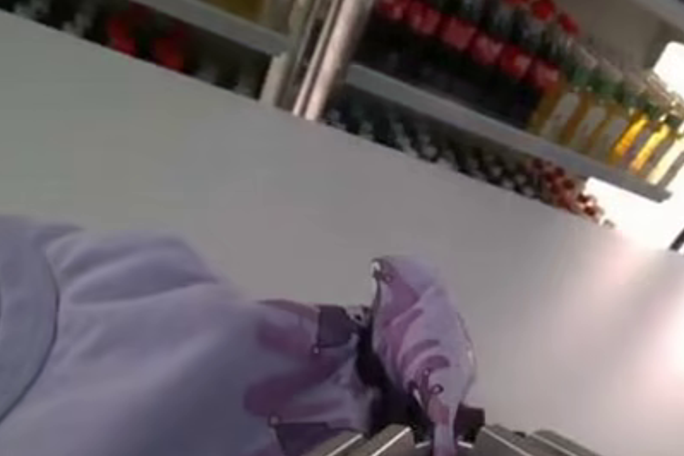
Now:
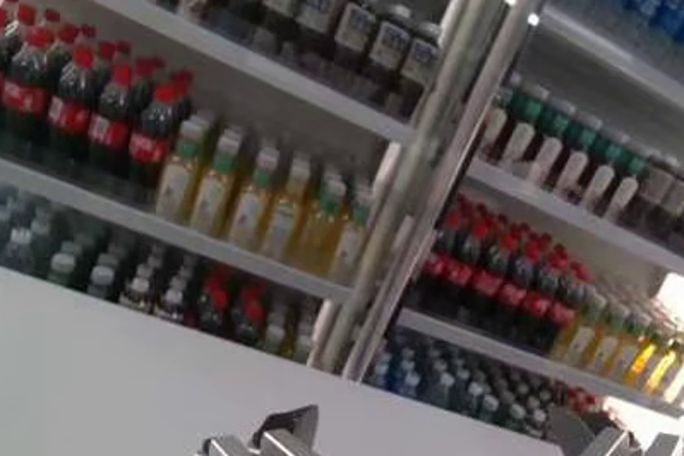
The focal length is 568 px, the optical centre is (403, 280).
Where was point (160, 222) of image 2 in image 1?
out of view
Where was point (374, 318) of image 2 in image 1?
[315, 70]
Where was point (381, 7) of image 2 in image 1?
out of view
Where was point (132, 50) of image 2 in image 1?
out of view
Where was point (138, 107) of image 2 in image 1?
out of view
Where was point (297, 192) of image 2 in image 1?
out of view
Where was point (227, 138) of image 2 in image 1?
out of view
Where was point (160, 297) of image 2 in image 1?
hidden
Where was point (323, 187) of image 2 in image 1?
out of view
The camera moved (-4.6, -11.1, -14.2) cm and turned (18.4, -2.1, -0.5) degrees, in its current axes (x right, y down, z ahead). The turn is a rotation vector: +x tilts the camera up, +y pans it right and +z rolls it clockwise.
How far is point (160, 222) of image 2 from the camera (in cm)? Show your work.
Match in image 1: out of view, so can't triangulate
Depth by eye ≈ 108.0 cm
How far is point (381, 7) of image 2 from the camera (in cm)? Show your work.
Match in image 1: out of view, so can't triangulate
Depth by eye ≈ 111.2 cm
